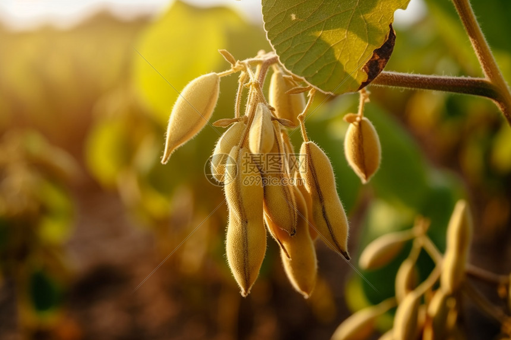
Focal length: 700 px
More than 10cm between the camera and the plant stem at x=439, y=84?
Yep.
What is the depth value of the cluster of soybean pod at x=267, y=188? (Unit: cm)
22.5cm, roughly.
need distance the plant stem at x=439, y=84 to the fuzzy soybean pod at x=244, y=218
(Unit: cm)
Best guess: 8.0cm.
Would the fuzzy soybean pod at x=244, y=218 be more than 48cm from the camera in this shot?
Nope.
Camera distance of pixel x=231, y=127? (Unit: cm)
Close to 23.1cm.
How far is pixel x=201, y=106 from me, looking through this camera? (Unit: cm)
The camera is 24.2cm from pixel x=201, y=106.
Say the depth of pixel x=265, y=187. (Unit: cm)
It's about 22.6cm away.
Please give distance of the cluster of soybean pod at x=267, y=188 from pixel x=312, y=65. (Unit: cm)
I get 4.2cm.
